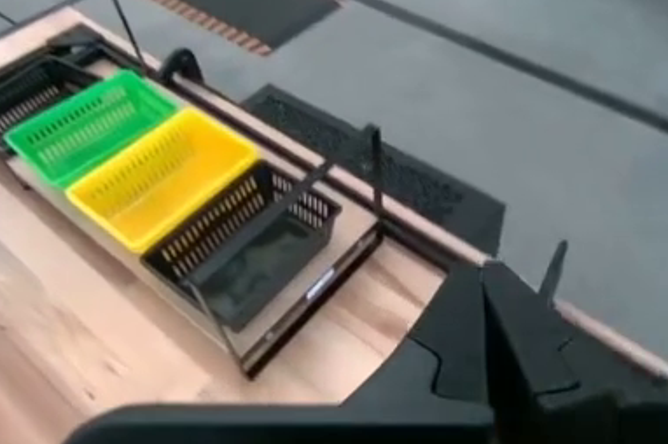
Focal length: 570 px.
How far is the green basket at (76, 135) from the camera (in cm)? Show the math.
Real size ≈ 14.9 cm
Edge pixels: (31, 163), (147, 85)
Apparent size = √((147 - 31)² + (163 - 85)²) = 140 px
Depth = focal length × real size / apparent size = 570 × 14.9 / 140 = 60.7 cm
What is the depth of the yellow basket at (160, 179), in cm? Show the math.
Real size ≈ 16.1 cm
Edge pixels: (100, 224), (224, 126)
Apparent size = √((224 - 100)² + (224 - 126)²) = 158 px
Depth = focal length × real size / apparent size = 570 × 16.1 / 158 = 58.1 cm
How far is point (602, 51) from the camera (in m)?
2.323
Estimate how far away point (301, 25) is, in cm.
243.9
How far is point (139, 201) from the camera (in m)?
0.602
